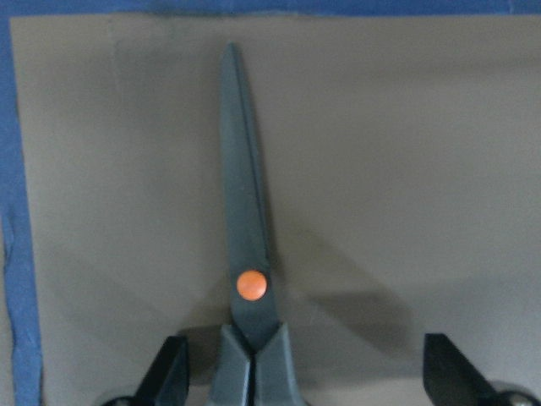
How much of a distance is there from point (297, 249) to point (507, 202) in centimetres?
7.9

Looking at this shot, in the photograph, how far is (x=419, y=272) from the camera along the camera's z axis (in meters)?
0.144

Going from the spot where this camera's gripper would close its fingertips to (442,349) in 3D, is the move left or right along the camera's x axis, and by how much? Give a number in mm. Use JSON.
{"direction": "right", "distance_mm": 43}

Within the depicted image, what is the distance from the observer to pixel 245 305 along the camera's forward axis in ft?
0.455

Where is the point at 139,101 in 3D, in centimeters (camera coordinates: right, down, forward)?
(-4.6, -3.4, 13.4)

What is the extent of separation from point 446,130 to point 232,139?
76 millimetres

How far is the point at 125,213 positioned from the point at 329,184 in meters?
0.073

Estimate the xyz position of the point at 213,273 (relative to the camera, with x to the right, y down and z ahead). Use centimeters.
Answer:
(-2.2, 2.6, 14.1)

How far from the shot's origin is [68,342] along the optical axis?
0.462ft

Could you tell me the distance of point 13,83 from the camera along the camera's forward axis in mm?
131

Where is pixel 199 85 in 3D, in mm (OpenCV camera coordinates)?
(-25, -40, 134)

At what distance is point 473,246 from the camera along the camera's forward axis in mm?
144

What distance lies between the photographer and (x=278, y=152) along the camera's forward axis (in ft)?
0.451

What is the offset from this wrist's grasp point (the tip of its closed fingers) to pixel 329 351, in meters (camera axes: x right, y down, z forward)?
(0.009, -0.003, -0.015)

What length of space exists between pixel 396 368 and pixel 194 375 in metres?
0.075

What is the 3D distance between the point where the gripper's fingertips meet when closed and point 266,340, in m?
0.027

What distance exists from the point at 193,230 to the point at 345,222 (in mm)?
55

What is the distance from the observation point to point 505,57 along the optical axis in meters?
0.138

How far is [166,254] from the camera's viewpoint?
0.139 metres

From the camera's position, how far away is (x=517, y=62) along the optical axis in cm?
13.8

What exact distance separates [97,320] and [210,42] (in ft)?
0.347
